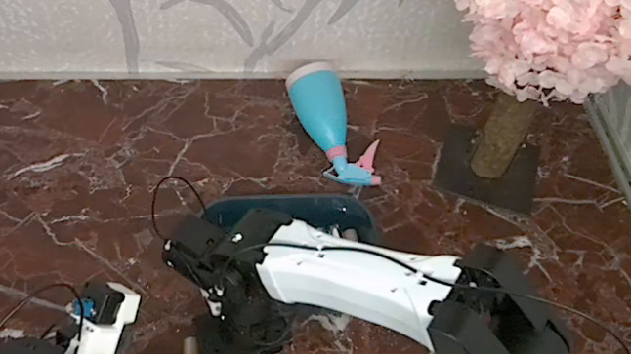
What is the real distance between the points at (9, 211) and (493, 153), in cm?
71.6
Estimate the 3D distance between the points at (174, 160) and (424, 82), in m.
0.454
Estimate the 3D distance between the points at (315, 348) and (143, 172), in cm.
37.6
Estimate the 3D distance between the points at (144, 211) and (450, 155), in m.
0.486
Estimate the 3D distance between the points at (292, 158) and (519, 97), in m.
0.360
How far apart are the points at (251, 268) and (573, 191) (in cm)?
67.6
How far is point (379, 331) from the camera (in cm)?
94.0
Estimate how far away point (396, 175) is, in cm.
111.1
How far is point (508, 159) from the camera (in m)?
1.054
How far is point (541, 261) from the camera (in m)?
1.009
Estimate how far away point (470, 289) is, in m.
0.565
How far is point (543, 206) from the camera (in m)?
1.067
